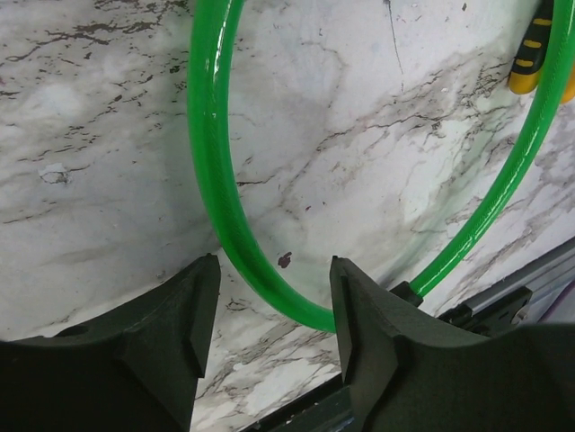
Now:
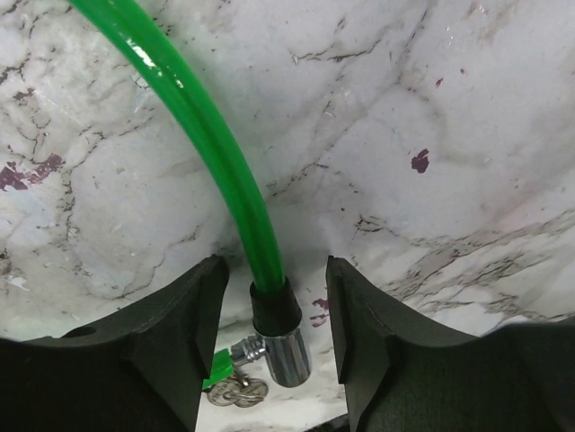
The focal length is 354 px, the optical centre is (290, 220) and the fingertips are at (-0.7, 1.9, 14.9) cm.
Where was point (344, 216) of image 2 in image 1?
[219, 299]
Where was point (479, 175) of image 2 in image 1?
[321, 271]
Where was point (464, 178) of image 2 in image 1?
[312, 272]
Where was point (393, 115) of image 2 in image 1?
[272, 227]
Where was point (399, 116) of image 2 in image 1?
[276, 228]
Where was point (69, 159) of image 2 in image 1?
out of view
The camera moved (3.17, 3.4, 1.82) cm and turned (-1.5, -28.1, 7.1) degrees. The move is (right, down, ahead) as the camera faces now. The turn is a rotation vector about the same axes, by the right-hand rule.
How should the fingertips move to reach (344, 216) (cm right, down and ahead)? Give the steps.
In image 1: (219, 299)
Lens distortion: small
Corrected for the turn = (219, 299) rotated by (1.5, 28.1, -7.1) degrees = (406, 289)
Parallax in y = 289 - 216 = 73 px
Pixels from centre = 289 - 220 = 69 px
Depth = (focal length * move down - pixels from centre * move ahead) / parallax = (354 * 3.4 - 69 * 1.82) / 73 = (1203.6 - 125.58) / 73 = 1078.02 / 73 = 14.8 cm
Right of the camera = (x - centre x) * depth / focal length = (344 - 290) * 14.8 / 354 = 2.3 cm
Down from the camera = (y - centre y) * depth / focal length = (216 - 220) * 14.8 / 354 = -0.2 cm
Offset = (right, down, depth) - fingertips = (2.3, -0.2, 14.8) - (-0.7, 1.9, 14.9) = (3.0, -2.1, -0.1) cm
Would closing now pinch that exact spot? maybe
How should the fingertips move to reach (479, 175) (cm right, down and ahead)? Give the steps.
In image 1: (321, 271)
Lens distortion: small
Corrected for the turn = (321, 271) rotated by (1.5, 28.1, -7.1) degrees = (527, 253)
Parallax in y = 253 - 175 = 78 px
Pixels from centre = 253 - 220 = 33 px
Depth = (focal length * move down - pixels from centre * move ahead) / parallax = (354 * 3.4 - 33 * 1.82) / 78 = (1203.6 - 60.06) / 78 = 1143.54 / 78 = 14.7 cm
Right of the camera = (x - centre x) * depth / focal length = (479 - 290) * 14.7 / 354 = 7.8 cm
Down from the camera = (y - centre y) * depth / focal length = (175 - 220) * 14.7 / 354 = -1.9 cm
Offset = (right, down, depth) - fingertips = (7.8, -1.9, 14.7) - (-0.7, 1.9, 14.9) = (8.5, -3.8, -0.2) cm
Would closing now pinch that exact spot? no
